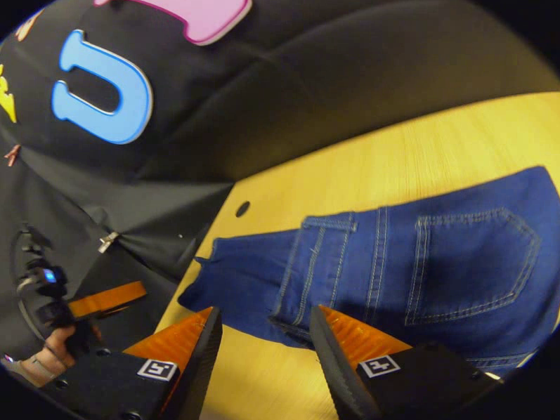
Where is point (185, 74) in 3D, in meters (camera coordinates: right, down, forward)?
(-0.144, -0.250, 0.274)

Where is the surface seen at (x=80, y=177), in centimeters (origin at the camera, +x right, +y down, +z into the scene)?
(-65.1, -12.6, 51.3)

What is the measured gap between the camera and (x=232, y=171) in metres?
0.556

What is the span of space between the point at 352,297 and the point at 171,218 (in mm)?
659

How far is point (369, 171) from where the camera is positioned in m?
0.330

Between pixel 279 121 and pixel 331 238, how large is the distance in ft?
0.840

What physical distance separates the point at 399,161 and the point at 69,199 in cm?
97.3

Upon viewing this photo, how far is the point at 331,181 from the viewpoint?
37.9 centimetres

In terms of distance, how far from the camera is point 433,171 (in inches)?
9.62

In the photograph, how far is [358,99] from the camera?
29.1 centimetres

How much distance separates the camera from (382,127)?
1.114 ft

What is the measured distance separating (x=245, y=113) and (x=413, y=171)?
0.290m

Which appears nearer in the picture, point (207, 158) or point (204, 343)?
point (204, 343)

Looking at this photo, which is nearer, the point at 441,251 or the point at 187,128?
the point at 441,251

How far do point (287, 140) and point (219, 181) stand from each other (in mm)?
269

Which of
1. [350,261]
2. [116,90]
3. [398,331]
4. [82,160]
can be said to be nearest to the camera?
[398,331]

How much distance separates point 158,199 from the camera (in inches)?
24.89

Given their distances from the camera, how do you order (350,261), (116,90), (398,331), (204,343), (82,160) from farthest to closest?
(82,160) → (116,90) → (350,261) → (398,331) → (204,343)

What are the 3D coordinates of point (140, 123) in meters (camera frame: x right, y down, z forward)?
(-0.290, -0.210, 0.377)

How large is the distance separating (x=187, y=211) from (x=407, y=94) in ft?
2.222

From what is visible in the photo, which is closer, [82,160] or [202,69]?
[202,69]

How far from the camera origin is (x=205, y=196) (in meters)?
0.649

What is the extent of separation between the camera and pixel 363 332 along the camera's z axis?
0.321ft
